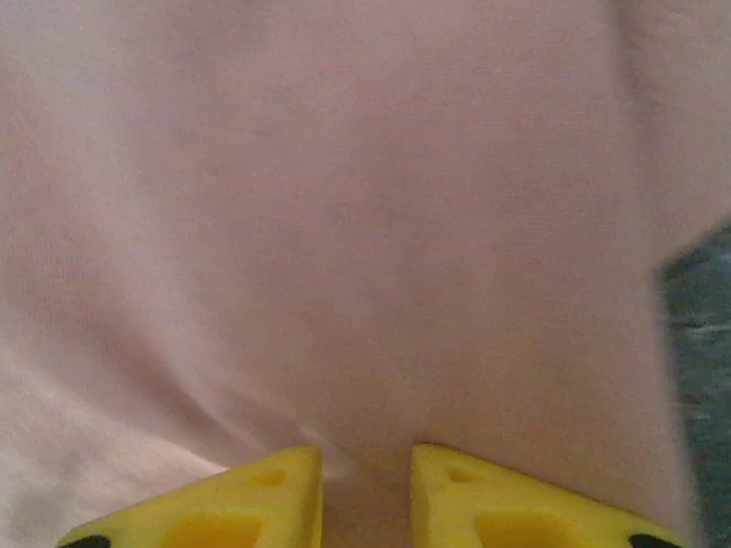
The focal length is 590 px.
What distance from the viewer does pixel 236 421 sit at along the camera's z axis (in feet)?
0.335

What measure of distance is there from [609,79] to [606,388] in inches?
1.83

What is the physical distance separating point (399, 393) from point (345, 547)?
28 mm

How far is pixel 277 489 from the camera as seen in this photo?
0.076 meters

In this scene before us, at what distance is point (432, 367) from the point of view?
0.308ft

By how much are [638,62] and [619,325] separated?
0.041m

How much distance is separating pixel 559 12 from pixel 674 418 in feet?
0.212

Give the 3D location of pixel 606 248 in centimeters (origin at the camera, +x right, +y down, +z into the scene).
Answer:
(3.6, -0.4, 8.8)

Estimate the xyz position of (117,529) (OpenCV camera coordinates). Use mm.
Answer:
(-28, 28, 66)

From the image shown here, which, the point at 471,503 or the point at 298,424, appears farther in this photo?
the point at 298,424

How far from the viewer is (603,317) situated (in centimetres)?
8.9

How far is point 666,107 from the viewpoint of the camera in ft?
0.293

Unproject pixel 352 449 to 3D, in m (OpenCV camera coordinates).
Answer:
(-0.002, 0.029, 0.098)

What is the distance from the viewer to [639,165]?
89 millimetres

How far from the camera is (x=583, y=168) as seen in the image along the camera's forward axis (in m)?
0.088

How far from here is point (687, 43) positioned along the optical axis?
3.43 inches

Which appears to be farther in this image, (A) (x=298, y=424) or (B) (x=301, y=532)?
(A) (x=298, y=424)

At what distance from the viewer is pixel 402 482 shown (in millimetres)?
97

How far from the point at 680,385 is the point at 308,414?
0.059 metres

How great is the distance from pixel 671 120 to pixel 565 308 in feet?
0.109

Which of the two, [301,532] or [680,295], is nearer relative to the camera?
[301,532]
